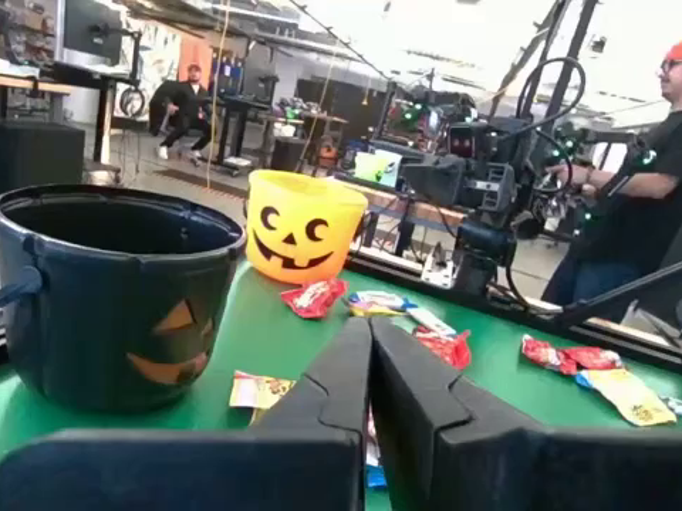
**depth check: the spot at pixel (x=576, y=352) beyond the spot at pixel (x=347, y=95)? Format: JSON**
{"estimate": false}

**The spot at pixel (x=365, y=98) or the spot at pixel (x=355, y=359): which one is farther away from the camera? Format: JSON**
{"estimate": "spot at pixel (x=365, y=98)"}

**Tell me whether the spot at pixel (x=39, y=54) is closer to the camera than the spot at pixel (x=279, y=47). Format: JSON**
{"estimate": true}

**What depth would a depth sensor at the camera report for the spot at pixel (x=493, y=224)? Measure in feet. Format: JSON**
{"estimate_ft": 2}

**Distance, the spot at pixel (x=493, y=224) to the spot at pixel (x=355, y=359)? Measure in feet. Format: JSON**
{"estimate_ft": 2}

